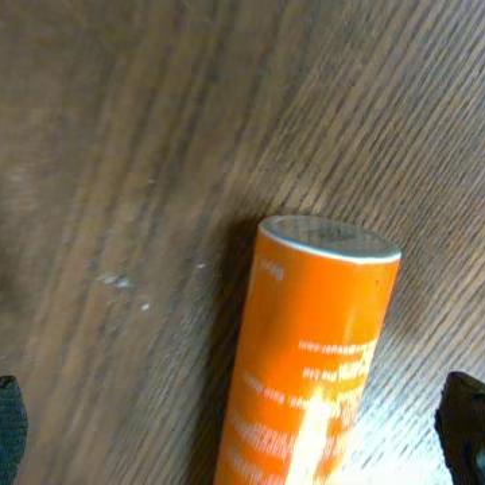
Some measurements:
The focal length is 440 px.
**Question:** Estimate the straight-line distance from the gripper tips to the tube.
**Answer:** 2.6 centimeters.

